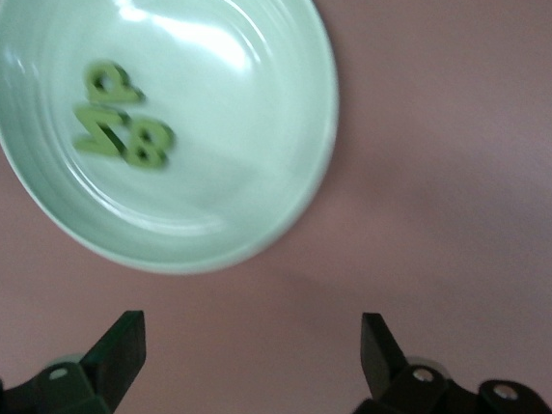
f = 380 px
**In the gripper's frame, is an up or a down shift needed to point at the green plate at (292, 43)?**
Up.

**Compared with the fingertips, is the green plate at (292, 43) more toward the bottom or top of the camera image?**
Top.

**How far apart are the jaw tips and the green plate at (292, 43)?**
5.8 inches.

